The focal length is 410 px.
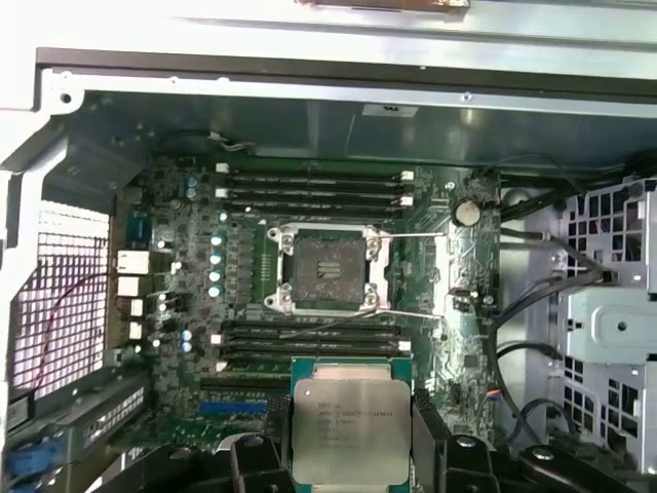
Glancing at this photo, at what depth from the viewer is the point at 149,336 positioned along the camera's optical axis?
1.075ft

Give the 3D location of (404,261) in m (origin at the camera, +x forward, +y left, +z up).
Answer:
(0.340, -0.065, -0.009)

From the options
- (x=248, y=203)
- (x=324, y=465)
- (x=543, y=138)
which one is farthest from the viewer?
(x=248, y=203)

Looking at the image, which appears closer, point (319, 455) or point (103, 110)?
point (319, 455)

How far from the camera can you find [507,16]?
372 mm

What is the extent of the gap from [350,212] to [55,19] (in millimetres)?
313

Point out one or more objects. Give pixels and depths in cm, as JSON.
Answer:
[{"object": "cpu", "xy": [350, 430], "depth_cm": 14.7}]

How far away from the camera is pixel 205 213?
335mm

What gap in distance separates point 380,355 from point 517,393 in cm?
13.2

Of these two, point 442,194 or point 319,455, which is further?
point 442,194

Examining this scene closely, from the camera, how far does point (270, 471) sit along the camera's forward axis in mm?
92

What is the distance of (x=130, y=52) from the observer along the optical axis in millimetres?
187

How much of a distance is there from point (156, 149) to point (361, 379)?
0.826ft

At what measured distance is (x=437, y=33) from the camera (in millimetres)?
371

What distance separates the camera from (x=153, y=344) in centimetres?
32.1

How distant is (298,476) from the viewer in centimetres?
14.7

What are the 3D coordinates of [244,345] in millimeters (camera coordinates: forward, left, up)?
(331, 66, -77)

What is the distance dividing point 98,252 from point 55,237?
0.159 feet
